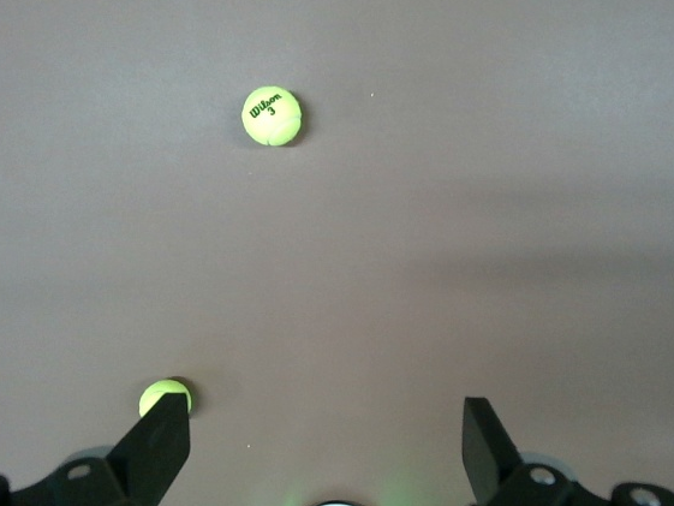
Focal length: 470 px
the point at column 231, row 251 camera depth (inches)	24.8
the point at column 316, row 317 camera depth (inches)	25.4
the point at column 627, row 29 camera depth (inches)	21.0
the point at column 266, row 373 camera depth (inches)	26.4
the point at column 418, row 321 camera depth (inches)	25.1
